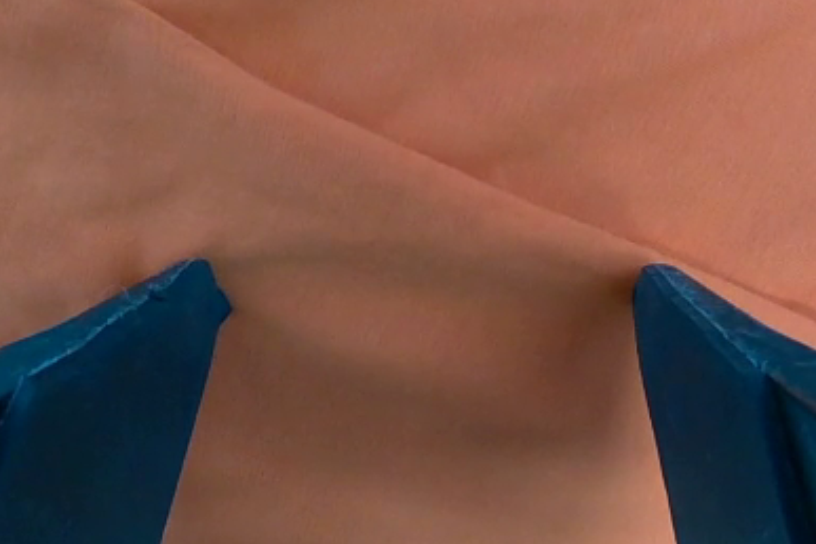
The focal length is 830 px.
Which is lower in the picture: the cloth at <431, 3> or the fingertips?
the fingertips
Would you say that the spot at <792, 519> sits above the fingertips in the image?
no
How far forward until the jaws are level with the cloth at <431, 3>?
3.7 cm
